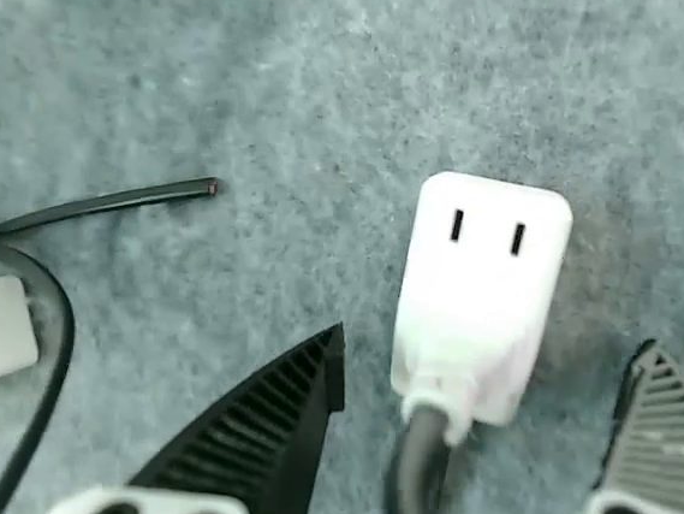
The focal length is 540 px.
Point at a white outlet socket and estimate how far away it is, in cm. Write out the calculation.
Pixel: (479, 288)
Endpoints: (448, 444), (501, 181)
Apparent size = √((501 - 448)² + (444 - 181)²) = 268 px
Actual size ≈ 5.6 cm
Distance from the camera = focal length · actual size / apparent size = 540 · 5.6 / 268 = 11.3 cm
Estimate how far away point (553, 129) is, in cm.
11.7
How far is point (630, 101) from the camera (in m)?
0.112
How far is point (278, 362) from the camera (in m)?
0.112
